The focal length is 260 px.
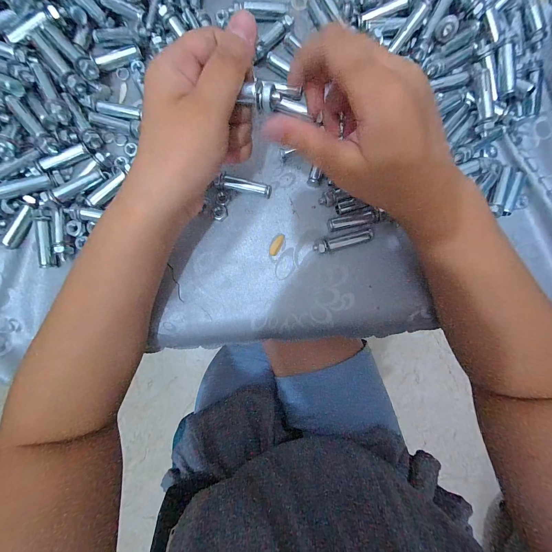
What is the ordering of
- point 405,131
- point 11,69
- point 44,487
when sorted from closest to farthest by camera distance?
point 405,131 < point 44,487 < point 11,69

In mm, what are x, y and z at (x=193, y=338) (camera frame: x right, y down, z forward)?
(-76, 58, 242)

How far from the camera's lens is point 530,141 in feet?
0.81

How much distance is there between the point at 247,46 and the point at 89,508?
324 mm

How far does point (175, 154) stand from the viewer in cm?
14.6

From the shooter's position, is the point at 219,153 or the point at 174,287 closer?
the point at 219,153

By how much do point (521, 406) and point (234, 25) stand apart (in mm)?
344

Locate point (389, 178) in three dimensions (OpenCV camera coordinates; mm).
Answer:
(70, -59, 160)

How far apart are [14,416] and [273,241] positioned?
236mm

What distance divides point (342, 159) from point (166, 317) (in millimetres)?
191

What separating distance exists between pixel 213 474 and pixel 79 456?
25.0 centimetres

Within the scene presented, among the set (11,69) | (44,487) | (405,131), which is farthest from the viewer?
(11,69)

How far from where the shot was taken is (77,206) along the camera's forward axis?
227 millimetres

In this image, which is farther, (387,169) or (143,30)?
(143,30)

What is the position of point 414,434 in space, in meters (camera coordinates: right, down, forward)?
(0.529, 0.608, 1.003)

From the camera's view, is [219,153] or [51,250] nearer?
[219,153]

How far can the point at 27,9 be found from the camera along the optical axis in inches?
8.54

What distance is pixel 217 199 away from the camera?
0.774 feet

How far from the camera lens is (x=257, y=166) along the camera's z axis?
0.795 ft

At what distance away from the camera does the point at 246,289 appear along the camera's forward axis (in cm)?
23.9

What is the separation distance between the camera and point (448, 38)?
22.4cm

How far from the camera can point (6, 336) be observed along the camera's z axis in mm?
232

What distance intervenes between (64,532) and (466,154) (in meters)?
0.42
